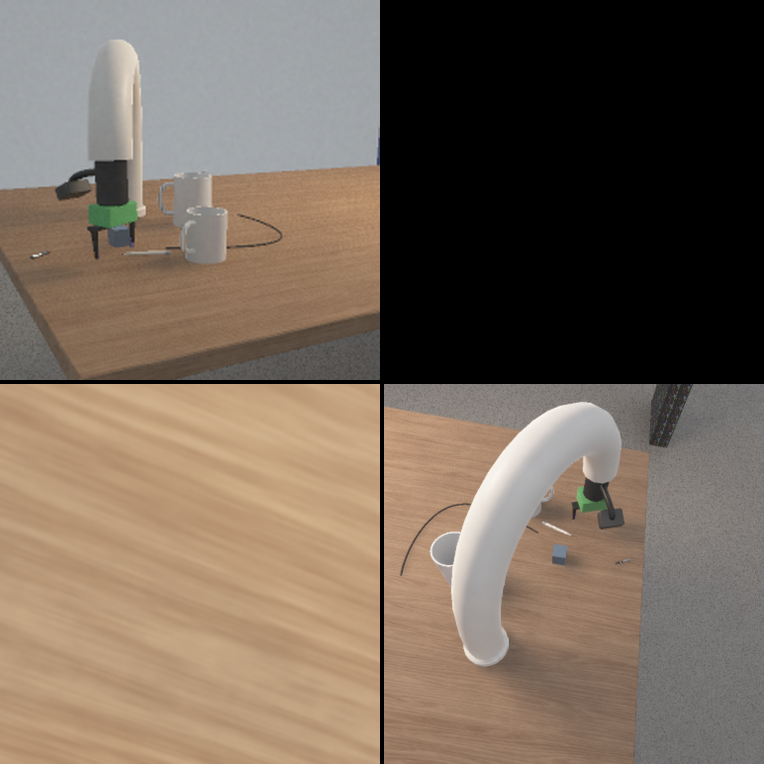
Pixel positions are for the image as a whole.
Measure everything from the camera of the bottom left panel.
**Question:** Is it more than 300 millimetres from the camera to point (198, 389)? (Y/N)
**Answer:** N

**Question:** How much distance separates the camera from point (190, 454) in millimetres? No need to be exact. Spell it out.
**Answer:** one hundred seventeen millimetres

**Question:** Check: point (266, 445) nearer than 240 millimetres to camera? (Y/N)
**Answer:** Y

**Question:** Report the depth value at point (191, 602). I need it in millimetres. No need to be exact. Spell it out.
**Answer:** one hundred twenty-six millimetres

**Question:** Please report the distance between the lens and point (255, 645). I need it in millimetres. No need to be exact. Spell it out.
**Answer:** one hundred thirty millimetres

